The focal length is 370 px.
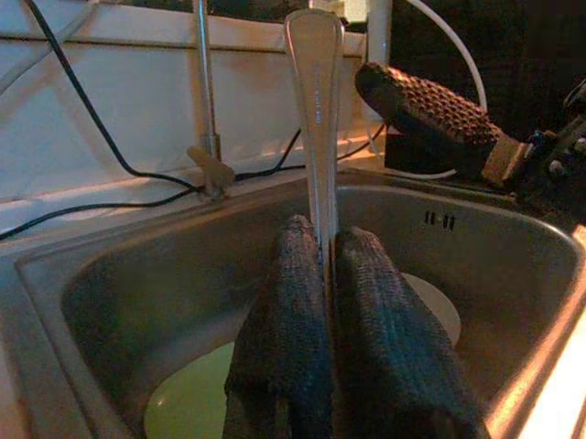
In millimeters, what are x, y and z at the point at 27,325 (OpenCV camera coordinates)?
(-199, 76, 272)

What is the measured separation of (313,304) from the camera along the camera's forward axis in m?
0.065

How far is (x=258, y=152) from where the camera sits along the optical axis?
24.63 inches

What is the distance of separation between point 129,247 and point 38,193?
134 mm

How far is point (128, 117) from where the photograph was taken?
1.543 ft

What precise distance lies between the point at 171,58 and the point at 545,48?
0.469m

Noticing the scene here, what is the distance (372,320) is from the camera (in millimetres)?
64

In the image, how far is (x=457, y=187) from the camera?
20.54 inches

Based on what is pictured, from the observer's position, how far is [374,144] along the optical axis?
69.9 cm

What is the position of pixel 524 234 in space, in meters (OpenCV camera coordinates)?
(0.259, 0.014, 0.423)

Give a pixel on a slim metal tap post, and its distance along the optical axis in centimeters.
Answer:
[203,91], 48.7 centimeters

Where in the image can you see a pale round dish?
(440, 306)

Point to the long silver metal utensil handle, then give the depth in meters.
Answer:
[315,111], 0.110 meters

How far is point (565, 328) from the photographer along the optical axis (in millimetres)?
243

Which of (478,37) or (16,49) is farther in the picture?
(478,37)

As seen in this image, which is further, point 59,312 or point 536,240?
point 536,240

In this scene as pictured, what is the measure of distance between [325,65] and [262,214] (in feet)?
1.377

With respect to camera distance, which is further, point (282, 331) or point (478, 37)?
point (478, 37)

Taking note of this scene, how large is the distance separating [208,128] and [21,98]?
20.5 centimetres

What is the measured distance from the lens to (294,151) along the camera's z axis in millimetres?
670
